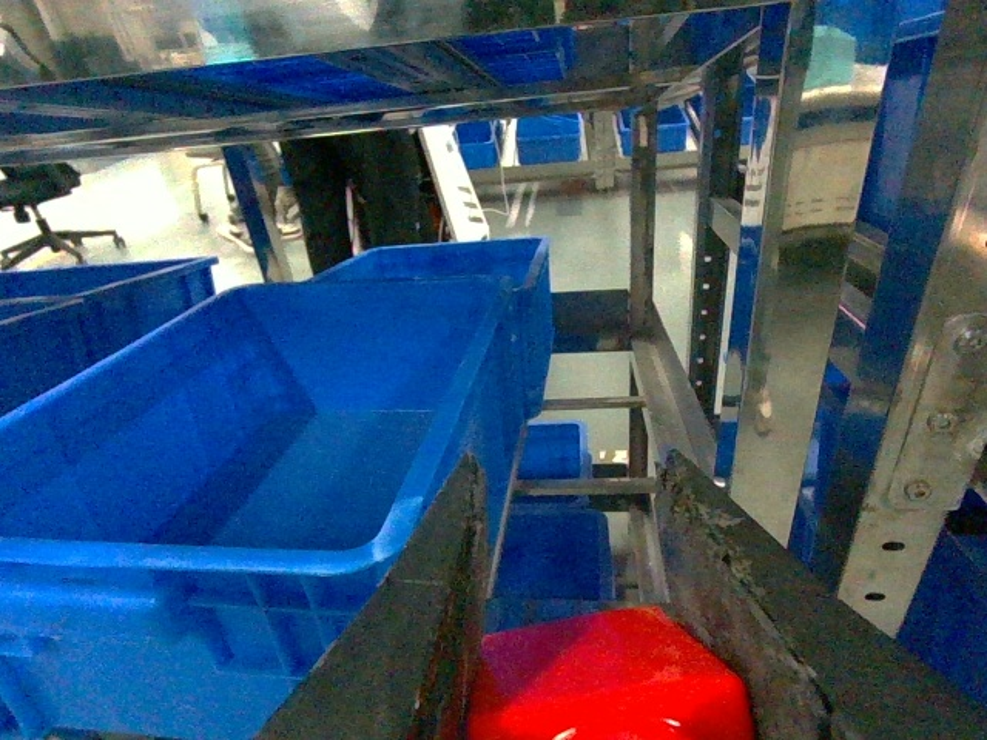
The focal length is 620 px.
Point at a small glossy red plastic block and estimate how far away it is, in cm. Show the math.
Location: (622, 674)
Edges: (478, 673), (731, 673)
Size in pixels = 731 - 478 = 253 px
Real size ≈ 3.1 cm
Distance from the camera = focal length · real size / size in pixels = 620 · 3.1 / 253 = 7.6 cm
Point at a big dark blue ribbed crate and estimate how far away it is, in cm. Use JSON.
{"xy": [213, 494], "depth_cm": 62.3}
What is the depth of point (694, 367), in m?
1.077
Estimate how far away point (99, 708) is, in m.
0.370
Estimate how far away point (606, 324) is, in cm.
112.6
